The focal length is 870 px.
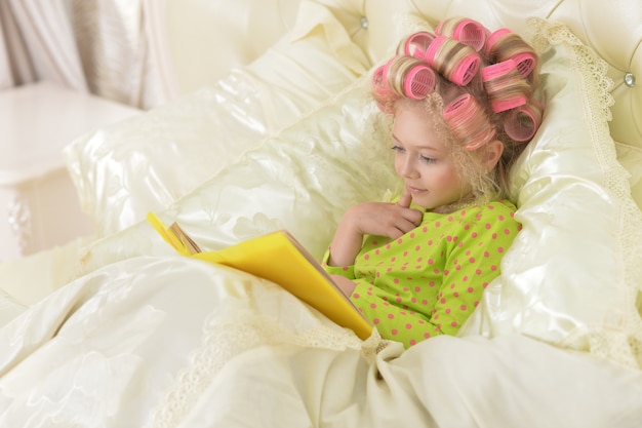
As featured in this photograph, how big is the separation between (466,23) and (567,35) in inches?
6.7

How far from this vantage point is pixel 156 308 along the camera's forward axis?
116 centimetres

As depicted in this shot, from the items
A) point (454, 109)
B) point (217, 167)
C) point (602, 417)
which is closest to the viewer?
point (602, 417)

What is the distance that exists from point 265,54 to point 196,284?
0.91 m

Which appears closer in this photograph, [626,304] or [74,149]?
[626,304]

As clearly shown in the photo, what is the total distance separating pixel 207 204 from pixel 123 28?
4.33 feet

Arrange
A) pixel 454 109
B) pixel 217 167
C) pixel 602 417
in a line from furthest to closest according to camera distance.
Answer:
1. pixel 217 167
2. pixel 454 109
3. pixel 602 417

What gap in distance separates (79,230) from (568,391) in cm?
181

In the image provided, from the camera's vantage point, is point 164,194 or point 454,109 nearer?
point 454,109

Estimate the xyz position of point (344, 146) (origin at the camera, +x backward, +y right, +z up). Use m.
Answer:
(-1.67, 0.04, 0.13)

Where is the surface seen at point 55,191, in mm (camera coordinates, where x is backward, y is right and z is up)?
(-2434, -745, 63)

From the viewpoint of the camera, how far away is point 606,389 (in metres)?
1.04

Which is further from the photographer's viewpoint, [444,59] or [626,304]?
[444,59]

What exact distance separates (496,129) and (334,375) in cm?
51

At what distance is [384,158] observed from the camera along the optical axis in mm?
1648

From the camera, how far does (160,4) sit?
2.53 meters

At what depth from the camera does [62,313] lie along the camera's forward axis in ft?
4.01

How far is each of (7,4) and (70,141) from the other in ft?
2.01

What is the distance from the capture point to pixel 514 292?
120 cm

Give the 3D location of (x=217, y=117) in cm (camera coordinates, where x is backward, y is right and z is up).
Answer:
(-187, -22, 21)

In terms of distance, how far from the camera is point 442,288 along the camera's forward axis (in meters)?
1.36

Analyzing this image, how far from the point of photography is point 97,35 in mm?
2883

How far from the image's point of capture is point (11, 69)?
117 inches
